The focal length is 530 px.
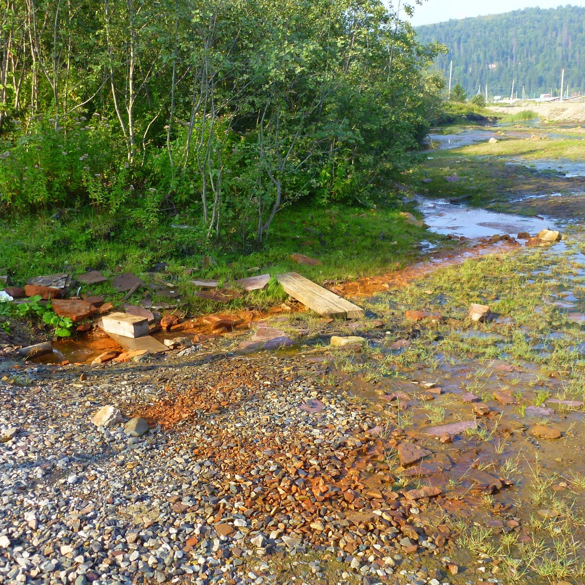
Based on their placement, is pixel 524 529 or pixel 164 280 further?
pixel 164 280

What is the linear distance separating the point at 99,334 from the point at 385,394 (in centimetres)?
365

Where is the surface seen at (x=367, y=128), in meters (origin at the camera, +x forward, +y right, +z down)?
(12.42, 1.75, -3.83)

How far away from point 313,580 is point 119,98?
37.3ft

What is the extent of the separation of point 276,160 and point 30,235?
4.29 m

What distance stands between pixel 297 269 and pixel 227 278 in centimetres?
131

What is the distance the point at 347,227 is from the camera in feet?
37.6

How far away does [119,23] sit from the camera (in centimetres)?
998

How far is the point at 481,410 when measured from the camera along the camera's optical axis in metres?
4.48

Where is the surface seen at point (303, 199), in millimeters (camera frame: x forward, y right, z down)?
(12359, 252, -2164)

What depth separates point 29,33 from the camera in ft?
32.7

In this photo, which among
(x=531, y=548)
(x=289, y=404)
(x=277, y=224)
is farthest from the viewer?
(x=277, y=224)

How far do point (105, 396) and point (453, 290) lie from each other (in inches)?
213

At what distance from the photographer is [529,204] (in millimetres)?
15508

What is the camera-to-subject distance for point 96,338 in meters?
6.45

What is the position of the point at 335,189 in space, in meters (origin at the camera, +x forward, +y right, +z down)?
(12.51, 1.00, -2.41)

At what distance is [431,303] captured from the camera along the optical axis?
296 inches

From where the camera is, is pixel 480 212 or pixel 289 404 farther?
pixel 480 212

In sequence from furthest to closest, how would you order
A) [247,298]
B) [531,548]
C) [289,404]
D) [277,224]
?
[277,224] → [247,298] → [289,404] → [531,548]

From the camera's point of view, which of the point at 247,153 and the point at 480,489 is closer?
the point at 480,489

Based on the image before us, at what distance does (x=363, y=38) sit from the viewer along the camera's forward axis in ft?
39.4

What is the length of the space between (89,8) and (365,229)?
713cm

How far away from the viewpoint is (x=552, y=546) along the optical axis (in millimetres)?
2992
